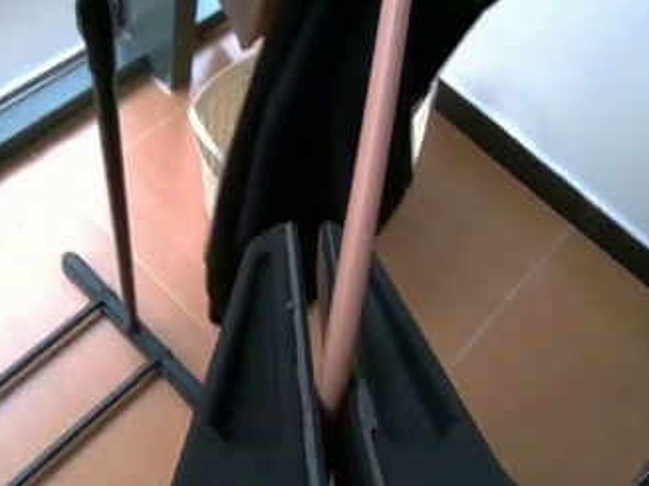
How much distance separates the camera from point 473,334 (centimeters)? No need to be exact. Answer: 139cm
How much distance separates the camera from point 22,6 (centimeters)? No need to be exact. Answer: 121cm
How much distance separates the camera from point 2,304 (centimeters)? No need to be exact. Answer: 119cm
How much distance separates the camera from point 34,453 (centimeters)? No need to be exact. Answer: 108cm
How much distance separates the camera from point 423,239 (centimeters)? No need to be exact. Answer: 146cm
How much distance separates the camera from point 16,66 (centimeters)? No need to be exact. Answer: 131cm
